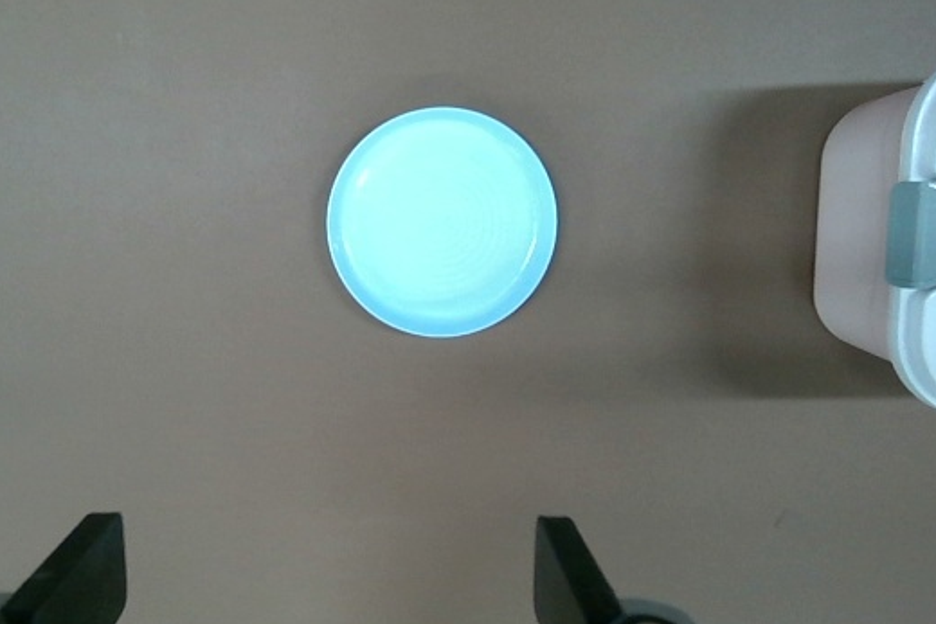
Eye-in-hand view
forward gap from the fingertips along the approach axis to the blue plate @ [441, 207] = 419 mm
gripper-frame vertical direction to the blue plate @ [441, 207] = Up
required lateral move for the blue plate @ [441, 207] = Right
